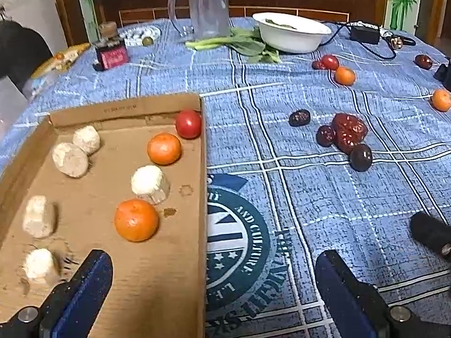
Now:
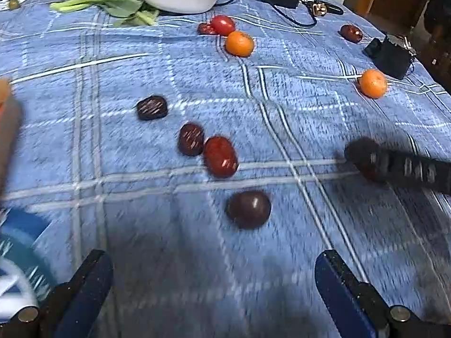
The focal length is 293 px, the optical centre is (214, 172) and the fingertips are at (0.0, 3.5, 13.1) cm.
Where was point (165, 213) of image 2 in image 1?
[322, 175]
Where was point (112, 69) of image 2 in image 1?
[263, 92]
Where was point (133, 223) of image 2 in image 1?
[303, 180]
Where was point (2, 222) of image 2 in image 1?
[209, 181]
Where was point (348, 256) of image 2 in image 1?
[431, 205]
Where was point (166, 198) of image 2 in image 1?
[321, 168]
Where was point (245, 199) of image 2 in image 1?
[366, 170]
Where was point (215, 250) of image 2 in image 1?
[353, 196]
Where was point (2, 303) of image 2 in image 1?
[219, 226]
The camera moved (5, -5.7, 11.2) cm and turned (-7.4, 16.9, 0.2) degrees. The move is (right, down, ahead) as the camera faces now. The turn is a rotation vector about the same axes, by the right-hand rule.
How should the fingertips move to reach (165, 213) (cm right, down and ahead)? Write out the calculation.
In image 1: (322, 175)
Lens distortion: small
Without the rotation = (322, 175) rotated by (7.4, -16.9, -0.2) degrees = (231, 137)
Shift in y = 137 - 213 = -76 px
Pixels from centre = 137 - 172 = -35 px
Depth = (focal length × move down - pixels from centre × move ahead) / shift = (293 × (-5.7) - (-35) × 11.2) / (-76) = (-1670.1 - (-392)) / (-76) = -1278.1 / (-76) = 16.8 cm
Right of the camera = (x - centre x) × depth / focal length = (165 - 214) × 16.8 / 293 = -2.8 cm
Down from the camera = (y - centre y) × depth / focal length = (213 - 172) × 16.8 / 293 = 2.4 cm
Offset = (right, down, depth) - fingertips = (-2.8, 2.4, 16.8) - (0.0, 3.5, 13.1) = (-2.8, -1.1, 3.7) cm
Would closing now pinch that exact spot? no
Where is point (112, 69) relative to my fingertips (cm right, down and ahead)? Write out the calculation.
In image 1: (263, 92)
Lens distortion: too large to triangulate
Depth by eye ≈ 25.6 cm
Right of the camera ≈ -9.7 cm
Down from the camera ≈ -9.9 cm
Offset = (right, down, depth) - fingertips = (-9.7, -9.9, 25.6) - (0.0, 3.5, 13.1) = (-9.7, -13.4, 12.5) cm
Would closing now pinch that exact spot? no
